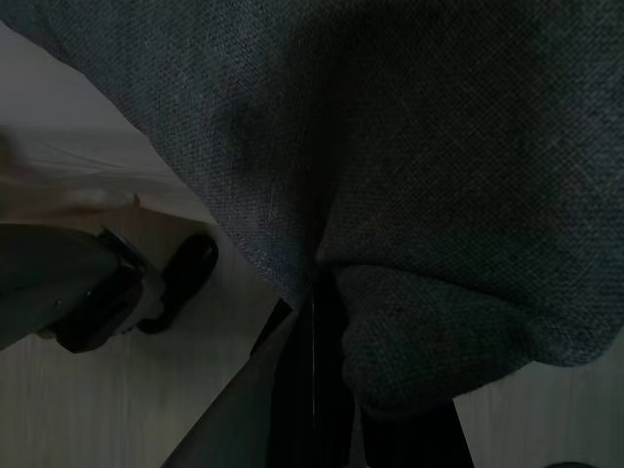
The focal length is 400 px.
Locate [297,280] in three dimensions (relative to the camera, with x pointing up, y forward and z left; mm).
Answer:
(-12, 94, 3)

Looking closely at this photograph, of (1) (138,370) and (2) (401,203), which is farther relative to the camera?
(1) (138,370)

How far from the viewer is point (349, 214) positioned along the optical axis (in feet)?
0.24

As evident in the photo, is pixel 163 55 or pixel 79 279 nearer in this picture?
pixel 163 55

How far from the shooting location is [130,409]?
67.1 cm

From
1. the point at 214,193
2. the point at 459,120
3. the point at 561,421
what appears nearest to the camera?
the point at 459,120

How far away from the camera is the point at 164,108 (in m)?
0.08

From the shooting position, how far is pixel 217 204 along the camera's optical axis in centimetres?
8.9

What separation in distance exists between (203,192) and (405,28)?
53 millimetres

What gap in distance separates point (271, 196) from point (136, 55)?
0.127 feet

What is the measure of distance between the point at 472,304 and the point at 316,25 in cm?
5.3

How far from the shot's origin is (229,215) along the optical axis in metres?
0.09

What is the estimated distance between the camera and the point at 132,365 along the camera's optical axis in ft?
2.20

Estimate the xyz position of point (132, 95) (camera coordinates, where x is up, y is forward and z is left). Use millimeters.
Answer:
(28, 83, 38)

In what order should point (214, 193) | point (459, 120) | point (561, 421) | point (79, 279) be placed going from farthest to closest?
point (561, 421) > point (79, 279) > point (214, 193) > point (459, 120)

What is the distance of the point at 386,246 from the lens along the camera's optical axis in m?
0.07

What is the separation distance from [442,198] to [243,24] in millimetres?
46

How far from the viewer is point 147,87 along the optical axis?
80 mm

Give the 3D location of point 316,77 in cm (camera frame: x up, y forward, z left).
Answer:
(2.7, 7.2, -0.1)

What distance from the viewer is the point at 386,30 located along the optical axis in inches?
2.52
